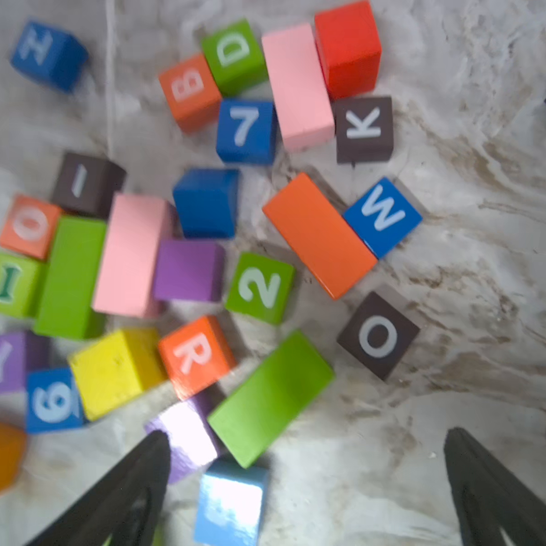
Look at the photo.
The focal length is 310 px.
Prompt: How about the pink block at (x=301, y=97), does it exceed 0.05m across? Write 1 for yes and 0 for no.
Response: 0

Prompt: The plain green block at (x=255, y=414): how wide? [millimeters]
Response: 28mm

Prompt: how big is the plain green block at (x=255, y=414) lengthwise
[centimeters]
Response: 6.0cm

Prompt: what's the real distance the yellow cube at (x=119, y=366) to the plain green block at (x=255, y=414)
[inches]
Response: 2.6in

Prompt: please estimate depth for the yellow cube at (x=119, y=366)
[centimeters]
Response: 13.9cm

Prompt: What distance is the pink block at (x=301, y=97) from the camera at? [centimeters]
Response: 16.6cm

